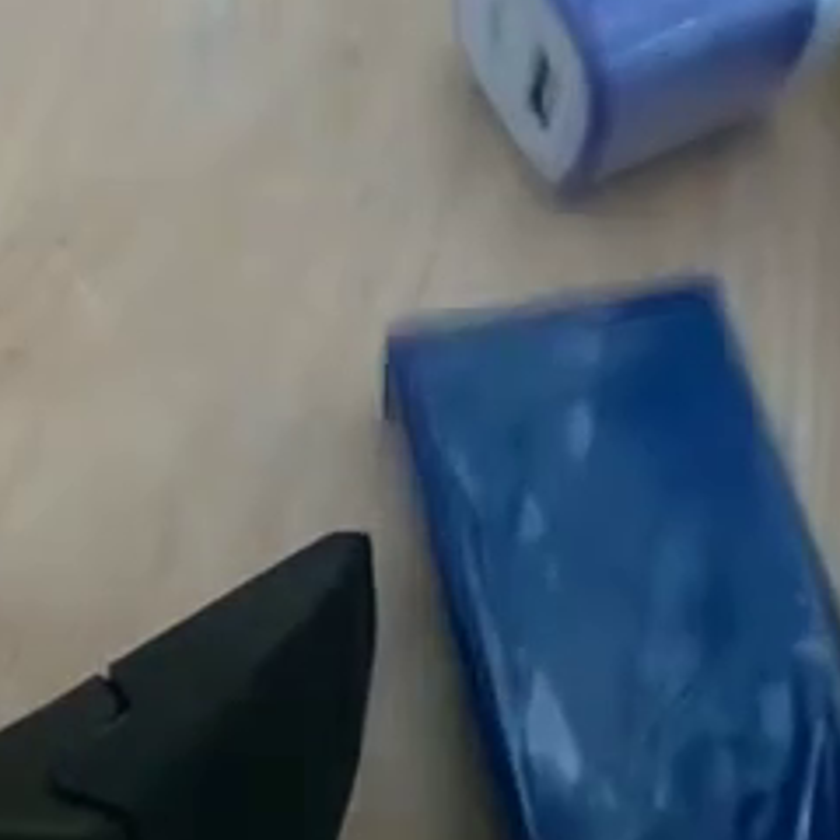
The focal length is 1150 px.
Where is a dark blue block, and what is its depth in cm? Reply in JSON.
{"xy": [712, 820], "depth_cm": 9.2}
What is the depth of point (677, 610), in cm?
9.8
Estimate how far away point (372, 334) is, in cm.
12.1
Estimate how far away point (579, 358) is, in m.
0.107
